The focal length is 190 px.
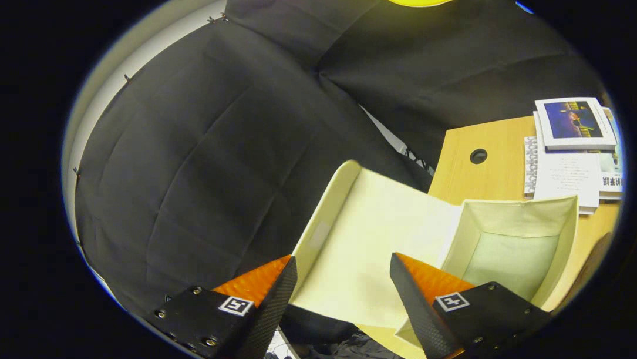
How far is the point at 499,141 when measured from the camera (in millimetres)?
350

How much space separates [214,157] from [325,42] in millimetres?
605

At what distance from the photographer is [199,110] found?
0.511 metres

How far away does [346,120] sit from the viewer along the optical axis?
2.412 feet

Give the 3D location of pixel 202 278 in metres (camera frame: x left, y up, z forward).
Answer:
(0.427, -0.392, 0.503)

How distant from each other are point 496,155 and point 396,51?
0.465m

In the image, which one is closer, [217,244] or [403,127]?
[217,244]

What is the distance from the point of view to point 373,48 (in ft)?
1.549

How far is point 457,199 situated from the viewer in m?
0.409

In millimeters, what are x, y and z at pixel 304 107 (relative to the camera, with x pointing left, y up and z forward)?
(59, 304, 666)

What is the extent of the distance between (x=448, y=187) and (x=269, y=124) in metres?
0.612

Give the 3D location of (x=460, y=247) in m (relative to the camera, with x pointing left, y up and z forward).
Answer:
(-0.218, -0.125, 0.224)

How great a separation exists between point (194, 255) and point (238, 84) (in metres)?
0.678

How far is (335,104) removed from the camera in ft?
2.338

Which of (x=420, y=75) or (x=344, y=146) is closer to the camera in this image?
(x=420, y=75)

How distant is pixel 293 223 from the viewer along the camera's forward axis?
0.675 meters

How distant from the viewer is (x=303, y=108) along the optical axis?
66.6 cm

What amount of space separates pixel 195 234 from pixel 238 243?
156 mm

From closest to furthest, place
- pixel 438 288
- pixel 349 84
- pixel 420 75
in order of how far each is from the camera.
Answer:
pixel 438 288 < pixel 420 75 < pixel 349 84

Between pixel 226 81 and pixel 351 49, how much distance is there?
0.452 meters

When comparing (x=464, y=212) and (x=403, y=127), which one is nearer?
(x=464, y=212)

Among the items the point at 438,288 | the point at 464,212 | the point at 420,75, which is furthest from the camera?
the point at 420,75

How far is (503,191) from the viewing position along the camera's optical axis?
29.0 centimetres
